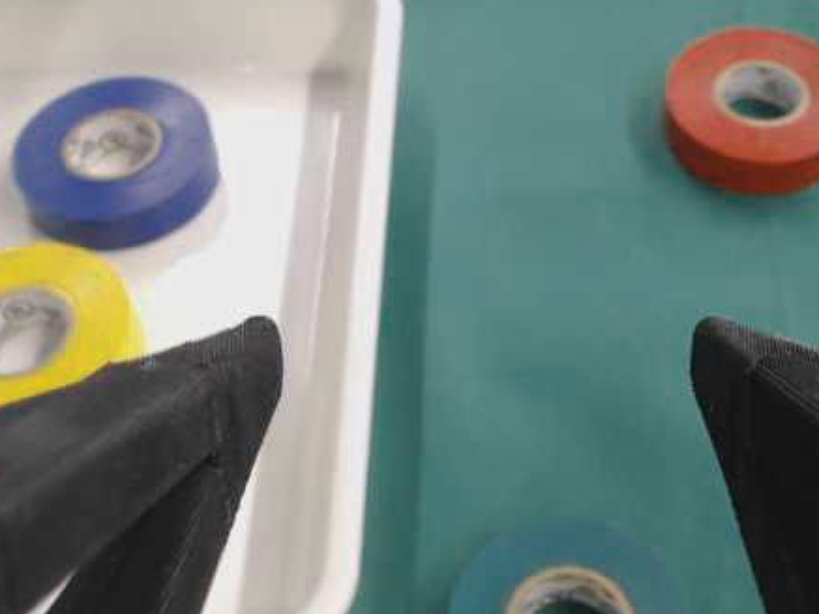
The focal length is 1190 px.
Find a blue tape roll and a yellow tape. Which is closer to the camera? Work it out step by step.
Blue tape roll: at (117, 161), depth: about 46.9 cm
Yellow tape: at (59, 279), depth: about 41.8 cm
Depths: 41.8 < 46.9
Answer: yellow tape
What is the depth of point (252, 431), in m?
0.156
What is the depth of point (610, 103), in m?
0.495
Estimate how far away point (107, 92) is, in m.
0.474
